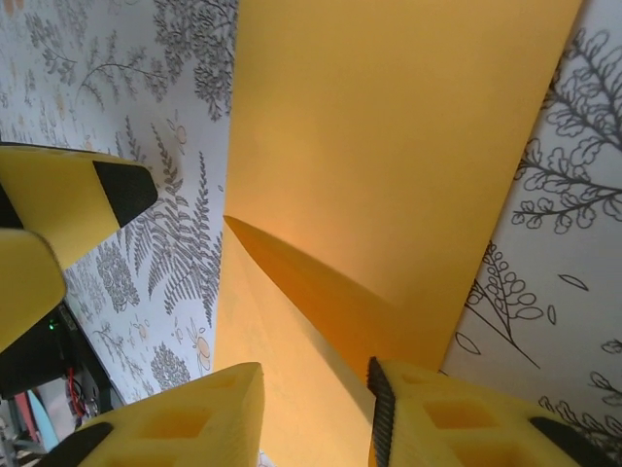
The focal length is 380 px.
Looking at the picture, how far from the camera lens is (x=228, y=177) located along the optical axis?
0.14 m

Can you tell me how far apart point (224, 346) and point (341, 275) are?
0.277ft

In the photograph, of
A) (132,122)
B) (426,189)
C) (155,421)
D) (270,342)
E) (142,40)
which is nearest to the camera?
(155,421)

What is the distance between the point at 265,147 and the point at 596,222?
9.1cm

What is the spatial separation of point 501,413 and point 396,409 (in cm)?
1.8

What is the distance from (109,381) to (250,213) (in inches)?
11.34

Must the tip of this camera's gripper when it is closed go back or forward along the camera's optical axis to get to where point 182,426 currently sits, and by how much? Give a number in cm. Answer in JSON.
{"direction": "back", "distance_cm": 2.3}

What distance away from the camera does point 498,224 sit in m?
0.08

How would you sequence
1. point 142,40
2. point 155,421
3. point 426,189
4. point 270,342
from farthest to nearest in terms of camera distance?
point 142,40 > point 270,342 > point 426,189 > point 155,421

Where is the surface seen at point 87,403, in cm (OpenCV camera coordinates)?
(-21.8, 16.4, 36.2)

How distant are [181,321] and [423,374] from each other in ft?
0.49

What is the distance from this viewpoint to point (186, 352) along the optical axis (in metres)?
0.20

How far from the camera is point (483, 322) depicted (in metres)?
0.08

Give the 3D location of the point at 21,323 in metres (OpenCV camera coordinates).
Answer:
(-0.056, 0.017, 0.072)

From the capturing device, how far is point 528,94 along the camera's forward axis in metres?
0.07

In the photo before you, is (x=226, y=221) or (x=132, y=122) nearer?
(x=226, y=221)

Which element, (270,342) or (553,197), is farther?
(270,342)

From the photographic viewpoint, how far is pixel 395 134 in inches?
3.54

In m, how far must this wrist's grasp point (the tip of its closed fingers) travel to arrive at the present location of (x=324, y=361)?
0.03

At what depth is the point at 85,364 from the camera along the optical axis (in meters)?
0.34

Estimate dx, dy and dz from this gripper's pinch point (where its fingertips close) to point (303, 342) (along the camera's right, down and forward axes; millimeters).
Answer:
(-5, 1, 34)

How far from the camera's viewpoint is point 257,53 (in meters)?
0.12

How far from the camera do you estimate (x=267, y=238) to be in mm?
132

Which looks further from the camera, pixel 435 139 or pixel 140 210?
pixel 140 210

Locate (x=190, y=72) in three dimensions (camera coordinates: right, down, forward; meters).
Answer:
(-0.048, -0.062, 0.146)

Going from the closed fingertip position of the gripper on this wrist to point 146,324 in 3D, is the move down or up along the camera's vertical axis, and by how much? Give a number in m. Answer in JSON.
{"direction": "down", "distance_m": 0.021}

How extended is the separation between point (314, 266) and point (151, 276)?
0.440 feet
